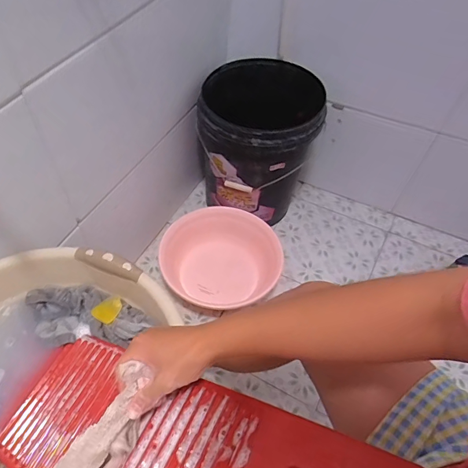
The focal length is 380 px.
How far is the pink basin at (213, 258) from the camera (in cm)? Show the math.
Edges: (158, 258), (284, 258)
Real size ≈ 35.9 cm
Size in the image = 284 − 158 = 126 px
Depth = focal length × real size / size in the image = 380 × 35.9 / 126 = 108.3 cm
